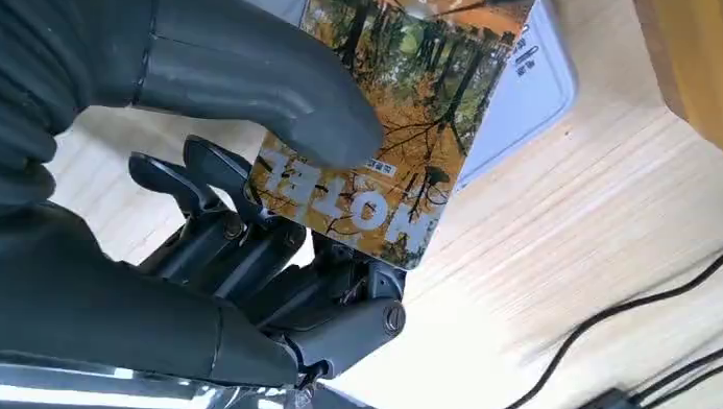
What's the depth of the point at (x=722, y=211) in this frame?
10.3 inches.
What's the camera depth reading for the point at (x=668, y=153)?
8.9 inches.
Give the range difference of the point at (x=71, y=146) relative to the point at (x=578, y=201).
-2.0 inches.
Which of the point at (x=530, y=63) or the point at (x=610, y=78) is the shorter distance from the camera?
The point at (x=530, y=63).
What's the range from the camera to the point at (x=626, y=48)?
7.3 inches.
